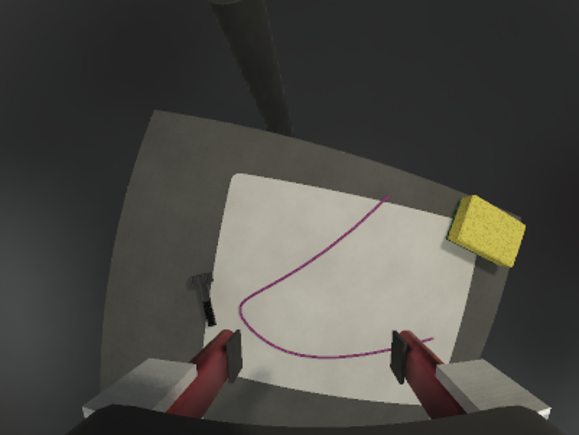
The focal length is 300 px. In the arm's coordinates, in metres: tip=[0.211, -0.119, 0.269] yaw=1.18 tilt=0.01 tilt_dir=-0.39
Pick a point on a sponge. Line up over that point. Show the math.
Sponge: at (485, 231)
Going straight down, the gripper lands at: (316, 287)
Offset right in the picture: about 0.204 m
Offset up in the picture: about 0.068 m
Picture right, in the arm's axes = (cos(yaw), sin(yaw)) = (cos(1.18), sin(1.18)) = (0.381, 0.925)
Picture up, in the arm's axes = (-sin(yaw), cos(yaw)) = (-0.925, 0.381)
Move = offset right * picture right + offset up * picture up = 0.204 * (0.381, 0.925) + 0.068 * (-0.925, 0.381) = (0.015, 0.215) m
Target = tip + move = (0.211, -0.119) + (0.015, 0.215) = (0.226, 0.096) m
Distance to move = sqrt(0.015^2 + 0.215^2) = 0.216 m
Lined up to begin with (within 0.02 m)? 0.216 >= 0.02, so no
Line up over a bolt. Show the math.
Bolt: at (205, 295)
Going straight down, the gripper lands at: (316, 287)
Offset right in the picture: about -0.134 m
Offset up in the picture: about -0.010 m
Picture right, in the arm's axes = (cos(yaw), sin(yaw)) = (cos(1.18), sin(1.18)) = (0.381, 0.925)
Picture up, in the arm's axes = (-sin(yaw), cos(yaw)) = (-0.925, 0.381)
Move = offset right * picture right + offset up * picture up = -0.134 * (0.381, 0.925) + (-0.010) * (-0.925, 0.381) = (-0.042, -0.128) m
Target = tip + move = (0.211, -0.119) + (-0.042, -0.128) = (0.169, -0.247) m
Distance to move = sqrt((-0.042)^2 + (-0.128)^2) = 0.135 m
Lined up to begin with (within 0.02 m)? 0.135 >= 0.02, so no
